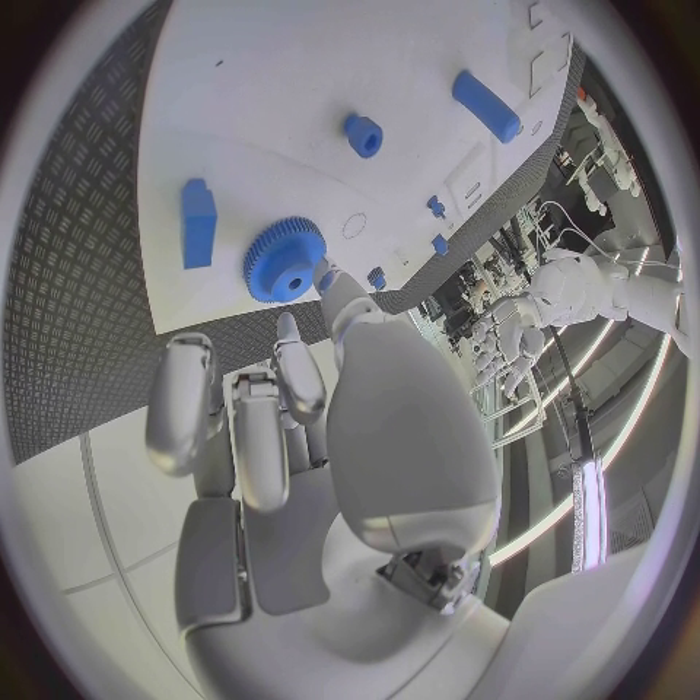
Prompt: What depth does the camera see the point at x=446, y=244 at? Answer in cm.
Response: I'd say 26.6 cm.

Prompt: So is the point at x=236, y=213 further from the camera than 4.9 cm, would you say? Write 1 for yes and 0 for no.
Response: 1

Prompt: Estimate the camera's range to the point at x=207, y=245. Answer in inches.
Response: 2.4 in or so.

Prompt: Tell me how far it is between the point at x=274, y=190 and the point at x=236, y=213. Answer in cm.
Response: Roughly 2.2 cm in a straight line.

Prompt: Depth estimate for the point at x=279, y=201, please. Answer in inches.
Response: I'd estimate 3.8 in.

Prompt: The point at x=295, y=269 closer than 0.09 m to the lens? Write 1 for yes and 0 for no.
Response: 0

